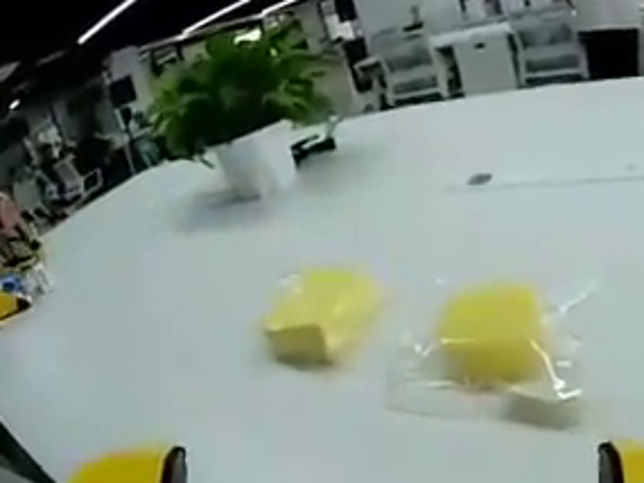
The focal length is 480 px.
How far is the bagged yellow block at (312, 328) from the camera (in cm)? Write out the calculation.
Actual size ~ 10.1 cm
Opposite edges: (290, 362), (352, 270)
Size in pixels = sqrt((352 - 290)**2 + (362 - 270)**2) = 111 px
Depth = focal length * actual size / size in pixels = 480 * 10.1 / 111 = 43.7 cm
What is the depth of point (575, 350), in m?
0.320
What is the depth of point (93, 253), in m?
0.972
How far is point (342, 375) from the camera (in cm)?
37.9
